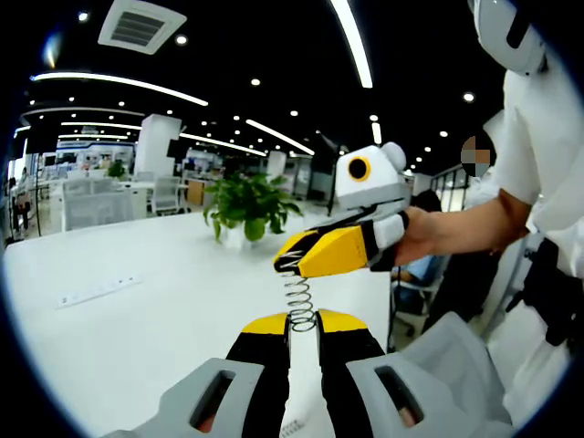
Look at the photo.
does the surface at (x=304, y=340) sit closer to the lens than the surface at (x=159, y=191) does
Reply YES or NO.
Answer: YES
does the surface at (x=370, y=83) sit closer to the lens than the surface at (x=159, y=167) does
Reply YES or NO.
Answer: YES
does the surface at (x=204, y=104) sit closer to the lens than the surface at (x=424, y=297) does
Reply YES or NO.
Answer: NO
